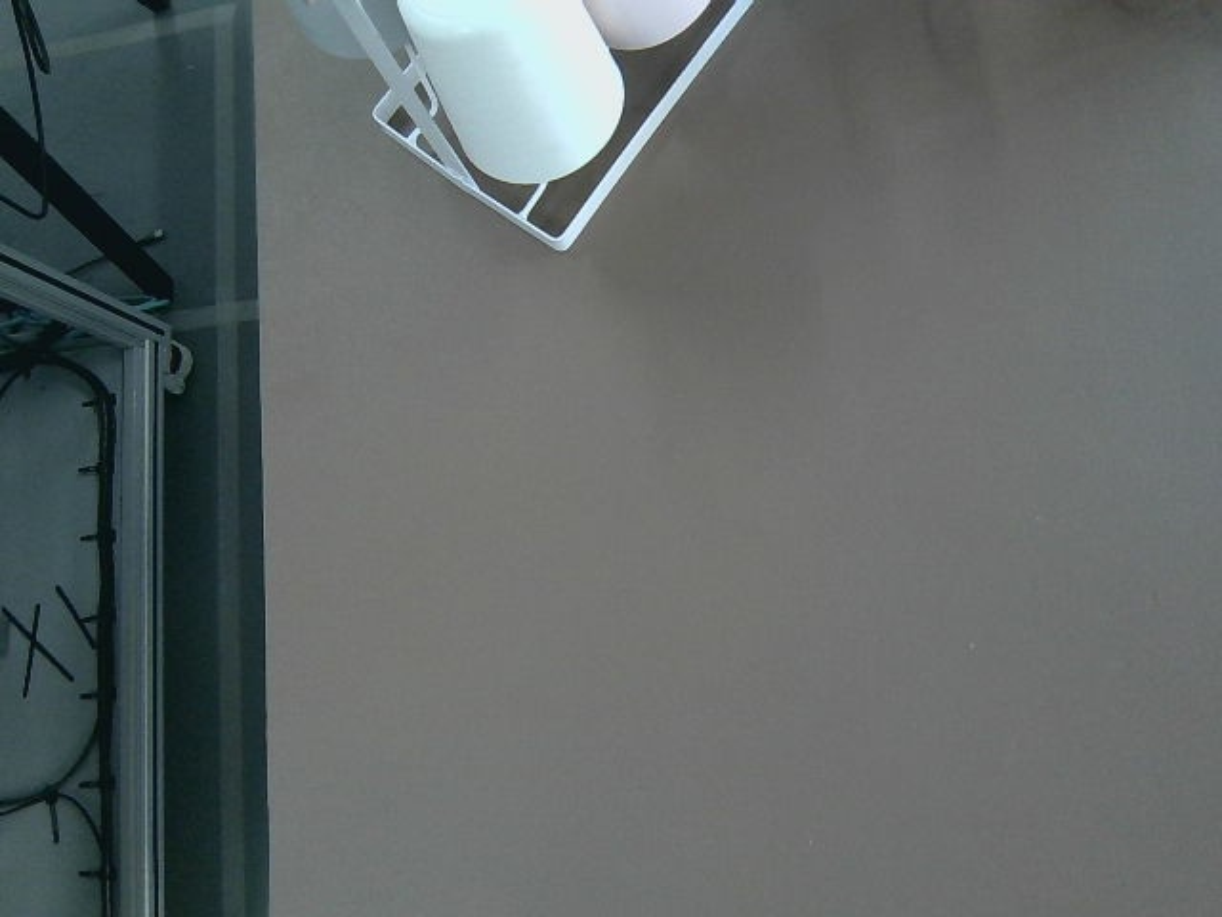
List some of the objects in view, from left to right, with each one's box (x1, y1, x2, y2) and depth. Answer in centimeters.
- aluminum profile frame: [0, 245, 172, 917]; 139.1 cm
- white wire rack: [334, 0, 754, 250]; 45.8 cm
- white cup: [399, 0, 624, 183]; 34.8 cm

